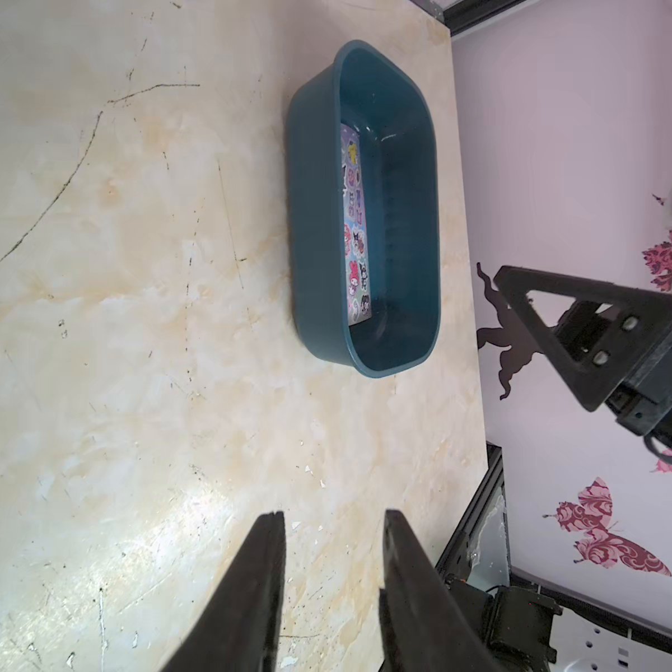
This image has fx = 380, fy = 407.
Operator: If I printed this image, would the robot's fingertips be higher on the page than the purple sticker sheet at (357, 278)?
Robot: No.
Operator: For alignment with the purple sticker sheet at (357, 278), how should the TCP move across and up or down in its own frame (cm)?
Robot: Shift 3.1 centimetres right and 4.1 centimetres down.
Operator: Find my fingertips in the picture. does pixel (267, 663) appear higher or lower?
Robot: In the picture, pixel (267, 663) appears lower than the fingertips.
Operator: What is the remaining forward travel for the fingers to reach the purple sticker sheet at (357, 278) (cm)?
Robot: About 28.2 centimetres, forward only.
